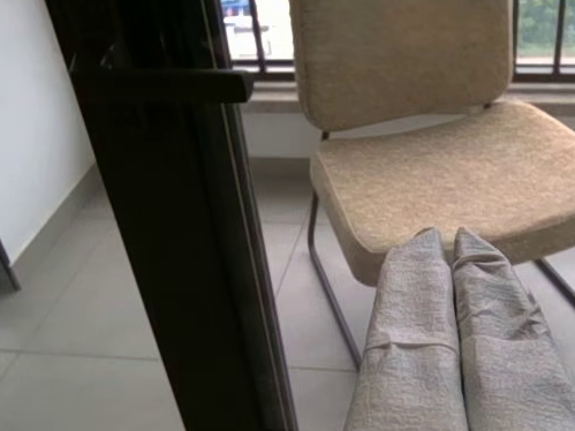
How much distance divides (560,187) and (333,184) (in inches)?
17.98

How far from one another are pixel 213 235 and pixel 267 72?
169.1cm

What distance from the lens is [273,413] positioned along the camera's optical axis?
0.74 meters

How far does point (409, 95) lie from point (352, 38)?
0.18m

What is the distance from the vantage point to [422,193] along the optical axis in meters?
1.50

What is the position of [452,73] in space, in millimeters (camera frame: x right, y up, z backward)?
(381, 319, -1721)

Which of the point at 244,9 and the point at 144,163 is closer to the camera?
the point at 144,163

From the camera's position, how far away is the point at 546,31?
2.04 m

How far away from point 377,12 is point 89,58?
1.22m

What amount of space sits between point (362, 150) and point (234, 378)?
105.9 centimetres

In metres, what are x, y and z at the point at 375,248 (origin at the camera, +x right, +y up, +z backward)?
(0.160, -0.063, -1.334)

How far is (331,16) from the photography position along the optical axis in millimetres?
1627

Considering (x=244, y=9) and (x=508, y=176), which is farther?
(x=244, y=9)

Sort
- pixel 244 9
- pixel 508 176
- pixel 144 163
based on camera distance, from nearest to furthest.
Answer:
pixel 144 163, pixel 508 176, pixel 244 9

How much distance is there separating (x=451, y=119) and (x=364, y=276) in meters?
0.58

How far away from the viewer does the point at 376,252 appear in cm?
132.2

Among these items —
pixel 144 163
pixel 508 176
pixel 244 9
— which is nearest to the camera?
pixel 144 163

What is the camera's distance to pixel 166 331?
65.8 cm

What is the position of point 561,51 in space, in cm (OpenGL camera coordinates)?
(75.7, 44.8, -204.3)

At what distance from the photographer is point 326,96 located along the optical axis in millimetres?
1688

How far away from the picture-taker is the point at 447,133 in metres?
1.71

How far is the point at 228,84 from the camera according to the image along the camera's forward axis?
461mm
